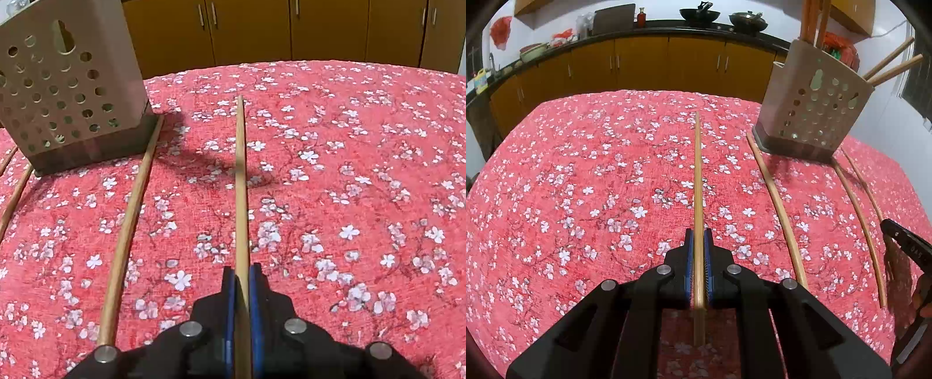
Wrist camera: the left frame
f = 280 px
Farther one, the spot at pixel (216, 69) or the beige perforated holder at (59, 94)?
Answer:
the spot at pixel (216, 69)
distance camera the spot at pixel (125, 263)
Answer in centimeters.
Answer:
14.3 centimeters
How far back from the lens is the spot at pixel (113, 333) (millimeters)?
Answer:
115 millimeters
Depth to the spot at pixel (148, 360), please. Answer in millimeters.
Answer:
60 millimeters
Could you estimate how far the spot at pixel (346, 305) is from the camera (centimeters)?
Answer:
11.2 centimeters
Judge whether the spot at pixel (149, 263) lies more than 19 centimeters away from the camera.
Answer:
no
